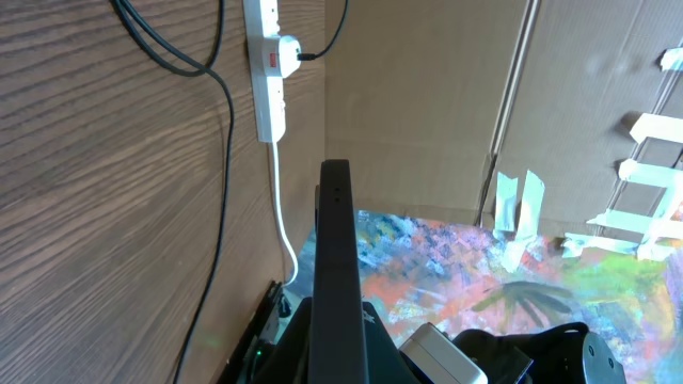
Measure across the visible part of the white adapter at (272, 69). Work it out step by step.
True span ≈ 6.3 cm
Opposite edges: (251, 72), (298, 67)
Span in the image = √((298 − 251)² + (72 − 67)²) = 47 px
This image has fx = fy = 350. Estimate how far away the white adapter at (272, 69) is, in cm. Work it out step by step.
Distance from the camera = focal length × true span ÷ span in the image = 350 × 6.3 ÷ 47 = 46.9 cm
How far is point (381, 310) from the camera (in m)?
1.168
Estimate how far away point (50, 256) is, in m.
0.229
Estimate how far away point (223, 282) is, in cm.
46.8
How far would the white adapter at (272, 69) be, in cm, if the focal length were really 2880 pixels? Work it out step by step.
Distance from the camera = focal length × true span ÷ span in the image = 2880 × 6.3 ÷ 47 = 386.0 cm
